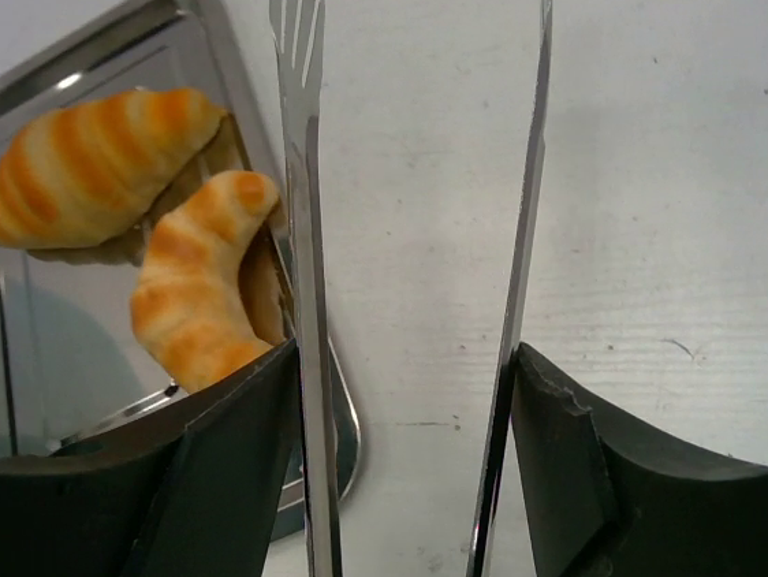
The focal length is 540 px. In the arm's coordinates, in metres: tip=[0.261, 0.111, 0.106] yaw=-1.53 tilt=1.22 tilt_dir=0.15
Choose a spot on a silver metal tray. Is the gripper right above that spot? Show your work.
Silver metal tray: at (74, 376)
Going straight down, the gripper lands at: (473, 398)
Error right in the picture ~ -0.223 m
Error up in the picture ~ 0.017 m
Picture right, in the arm's axes = (cos(yaw), sin(yaw)) = (cos(-1.53), sin(-1.53)) = (0.041, -0.999)
Picture up, in the arm's axes = (-sin(yaw), cos(yaw)) = (0.999, 0.041)
Move = error right * picture right + error up * picture up = -0.223 * (0.041, -0.999) + 0.017 * (0.999, 0.041) = (0.008, 0.223) m
Goal = tip + move = (0.261, 0.111) + (0.008, 0.223) = (0.269, 0.334) m
Distance to move = sqrt(0.008**2 + 0.223**2) = 0.223 m
Lined up (within 0.02 m)? 0.223 >= 0.02, so no
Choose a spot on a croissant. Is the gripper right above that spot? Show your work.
Croissant: at (86, 168)
Going straight down, the gripper lands at: (473, 398)
Error right in the picture ~ -0.193 m
Error up in the picture ~ 0.118 m
Picture right, in the arm's axes = (cos(yaw), sin(yaw)) = (cos(-1.53), sin(-1.53)) = (0.041, -0.999)
Picture up, in the arm's axes = (-sin(yaw), cos(yaw)) = (0.999, 0.041)
Move = error right * picture right + error up * picture up = -0.193 * (0.041, -0.999) + 0.118 * (0.999, 0.041) = (0.110, 0.198) m
Goal = tip + move = (0.261, 0.111) + (0.110, 0.198) = (0.371, 0.309) m
Distance to move = sqrt(0.110**2 + 0.198**2) = 0.227 m
Lined up (within 0.02 m)? 0.227 >= 0.02, so no
